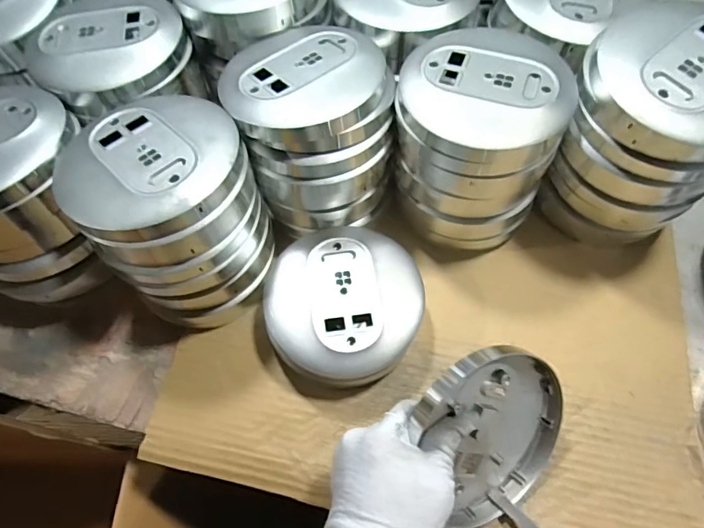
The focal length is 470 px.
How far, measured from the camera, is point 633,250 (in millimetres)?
456

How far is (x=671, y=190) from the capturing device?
397 mm

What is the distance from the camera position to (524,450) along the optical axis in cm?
37.1

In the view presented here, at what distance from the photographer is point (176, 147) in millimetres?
338

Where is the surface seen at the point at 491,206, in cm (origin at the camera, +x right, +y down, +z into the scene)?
(12.5, -5.1, 41.7)

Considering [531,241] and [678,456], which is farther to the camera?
[531,241]

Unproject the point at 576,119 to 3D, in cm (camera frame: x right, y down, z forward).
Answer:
(17.9, -11.5, 37.2)

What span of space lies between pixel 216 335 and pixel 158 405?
0.251 ft

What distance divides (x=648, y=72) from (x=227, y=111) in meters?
0.31

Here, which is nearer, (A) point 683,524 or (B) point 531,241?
(A) point 683,524

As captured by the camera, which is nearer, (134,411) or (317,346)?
(317,346)

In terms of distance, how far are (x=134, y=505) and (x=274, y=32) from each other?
1.544ft

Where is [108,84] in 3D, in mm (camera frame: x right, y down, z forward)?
(-207, -153, 397)

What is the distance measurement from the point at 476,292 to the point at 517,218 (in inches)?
3.21

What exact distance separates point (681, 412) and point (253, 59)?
46.4 centimetres

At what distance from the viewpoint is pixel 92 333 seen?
1.449 ft

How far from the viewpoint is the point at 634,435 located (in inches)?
14.99

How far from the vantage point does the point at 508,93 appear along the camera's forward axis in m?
0.35

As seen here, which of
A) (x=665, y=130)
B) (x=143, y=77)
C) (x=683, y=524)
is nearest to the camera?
(x=665, y=130)

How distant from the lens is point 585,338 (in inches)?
16.40

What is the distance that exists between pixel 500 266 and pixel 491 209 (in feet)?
0.20

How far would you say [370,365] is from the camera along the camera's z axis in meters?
0.37

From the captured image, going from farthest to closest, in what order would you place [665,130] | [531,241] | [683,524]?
[531,241] > [683,524] > [665,130]
